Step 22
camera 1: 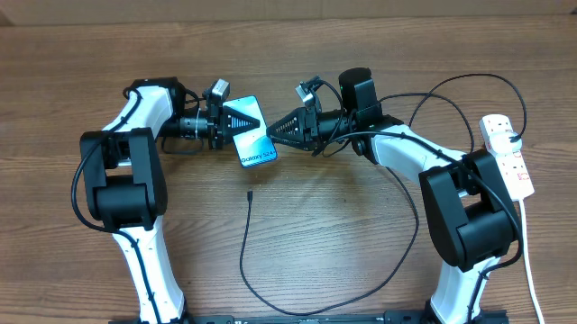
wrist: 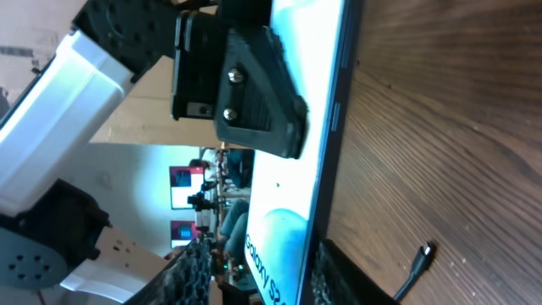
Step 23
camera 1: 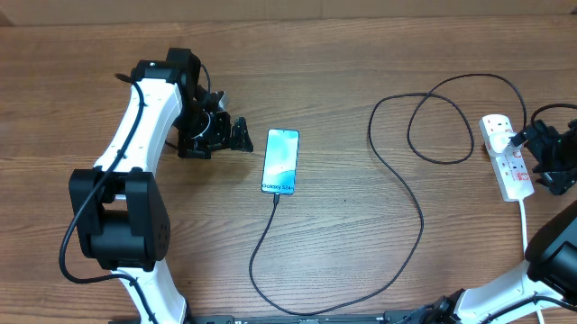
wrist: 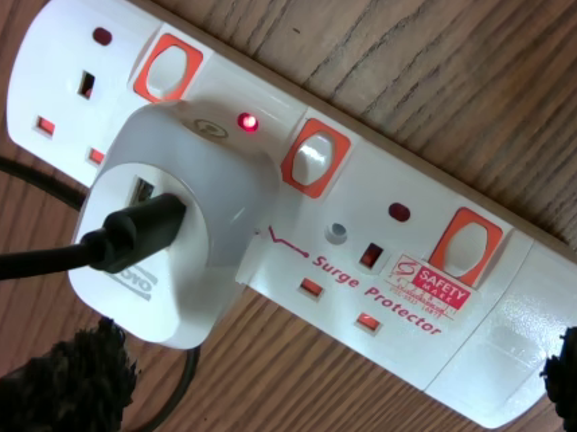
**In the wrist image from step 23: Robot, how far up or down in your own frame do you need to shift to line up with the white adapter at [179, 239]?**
From the hand camera's perspective, the white adapter at [179, 239] is offset from the gripper centerline by 1.4 cm up.

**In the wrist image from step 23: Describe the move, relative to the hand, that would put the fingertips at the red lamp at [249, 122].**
My fingers reach the red lamp at [249, 122] once I move 3.2 cm left, 3.3 cm up and 6.1 cm forward.

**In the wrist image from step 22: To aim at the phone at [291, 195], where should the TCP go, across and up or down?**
In the wrist camera view, aligning the jaws with the phone at [291, 195] takes a move of 0.9 cm right and 1.1 cm up.

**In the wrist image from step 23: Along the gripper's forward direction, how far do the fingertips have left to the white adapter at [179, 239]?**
Counting only the direction the gripper points, the white adapter at [179, 239] is ahead of the jaw tips by 2.1 cm.

